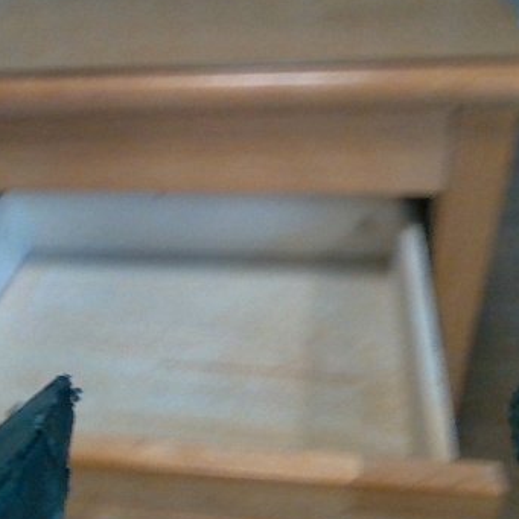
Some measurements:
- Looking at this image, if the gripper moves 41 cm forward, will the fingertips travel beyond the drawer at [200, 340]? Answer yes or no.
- yes
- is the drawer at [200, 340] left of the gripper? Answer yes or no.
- yes
